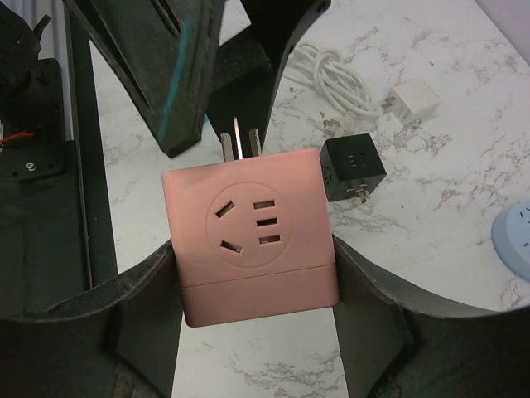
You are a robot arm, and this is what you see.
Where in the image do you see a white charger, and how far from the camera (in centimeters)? (x=414, y=99), 45.9cm
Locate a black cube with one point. (x=352, y=166)
